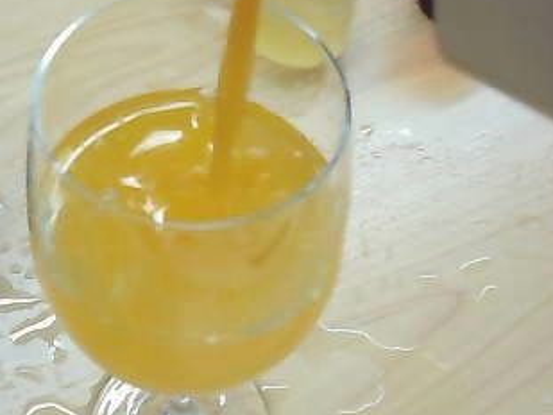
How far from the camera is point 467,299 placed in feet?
1.232

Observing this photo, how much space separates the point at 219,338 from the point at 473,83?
0.316 meters

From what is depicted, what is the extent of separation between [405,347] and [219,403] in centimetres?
8.5

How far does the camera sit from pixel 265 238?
0.172m

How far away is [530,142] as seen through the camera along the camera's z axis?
433mm

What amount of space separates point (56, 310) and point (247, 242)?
54mm

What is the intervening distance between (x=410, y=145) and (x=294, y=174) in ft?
0.790

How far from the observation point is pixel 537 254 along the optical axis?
0.393 meters

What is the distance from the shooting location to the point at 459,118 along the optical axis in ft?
1.434

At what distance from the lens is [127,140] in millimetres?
192

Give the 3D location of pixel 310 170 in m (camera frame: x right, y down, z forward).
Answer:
(0.008, -0.009, 0.195)

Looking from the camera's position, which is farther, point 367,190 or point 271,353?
point 367,190

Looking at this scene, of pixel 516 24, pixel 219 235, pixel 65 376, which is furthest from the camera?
pixel 65 376

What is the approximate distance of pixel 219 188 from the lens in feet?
0.620

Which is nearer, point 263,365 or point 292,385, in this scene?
point 263,365

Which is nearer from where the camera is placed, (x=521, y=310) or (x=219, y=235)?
(x=219, y=235)

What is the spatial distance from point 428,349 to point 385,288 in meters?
0.033

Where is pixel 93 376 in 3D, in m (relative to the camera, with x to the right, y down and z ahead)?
(-0.076, 0.071, 0.333)

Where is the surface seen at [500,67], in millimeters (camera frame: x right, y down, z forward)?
(25, -16, 95)

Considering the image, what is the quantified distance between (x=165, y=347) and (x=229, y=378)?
0.90 inches

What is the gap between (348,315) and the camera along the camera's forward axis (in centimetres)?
36.4

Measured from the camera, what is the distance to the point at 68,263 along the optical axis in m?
0.175

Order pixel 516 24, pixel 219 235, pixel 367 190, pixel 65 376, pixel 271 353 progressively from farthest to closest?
pixel 367 190
pixel 65 376
pixel 271 353
pixel 219 235
pixel 516 24
